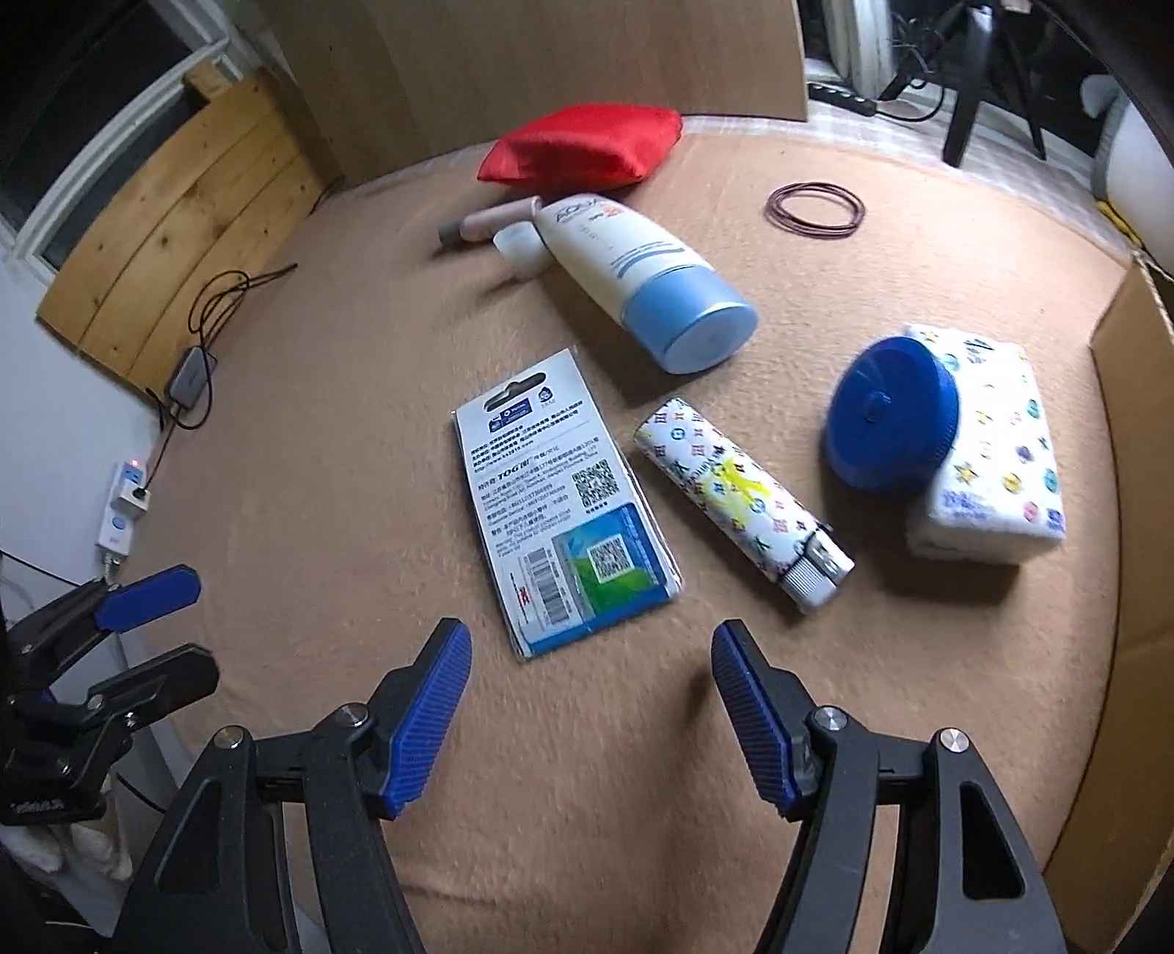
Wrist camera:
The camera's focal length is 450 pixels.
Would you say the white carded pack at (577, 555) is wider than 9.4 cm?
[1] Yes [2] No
[2] No
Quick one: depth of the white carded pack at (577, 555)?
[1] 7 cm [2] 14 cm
[2] 14 cm
